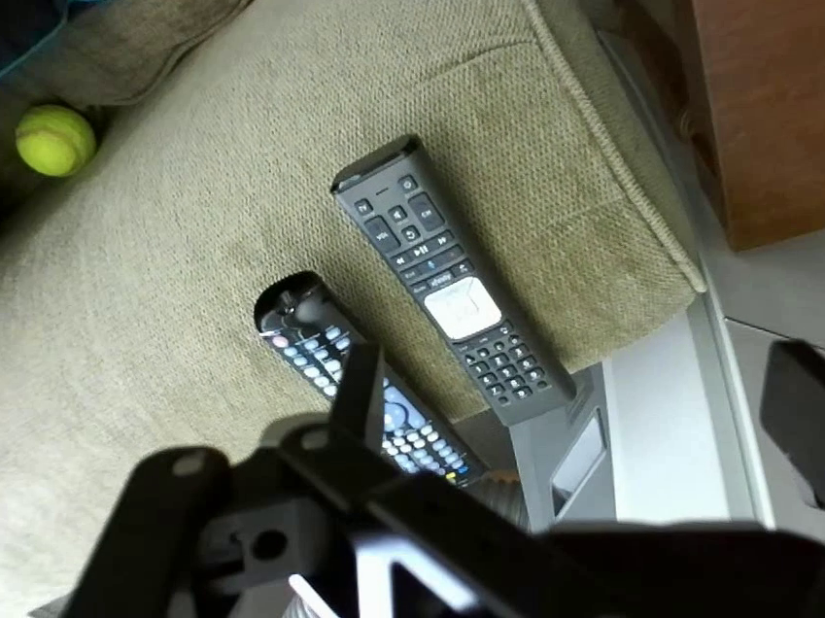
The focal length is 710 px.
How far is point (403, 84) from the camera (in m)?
0.399
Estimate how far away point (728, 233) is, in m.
0.540
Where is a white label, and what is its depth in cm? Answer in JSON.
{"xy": [464, 309], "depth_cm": 38.9}
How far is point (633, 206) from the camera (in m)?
0.391
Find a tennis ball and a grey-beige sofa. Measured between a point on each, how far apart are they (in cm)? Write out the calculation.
Tennis ball: at (55, 141), depth ≈ 62.5 cm
Grey-beige sofa: at (110, 337), depth ≈ 47.5 cm
Difference across the image ≈ 19.8 cm
Depth difference = 62.5 - 47.5 = 15.0 cm
Total distance = √(difference across the image² + depth difference²) = √(19.8² + 15.0²) = 24.8 cm
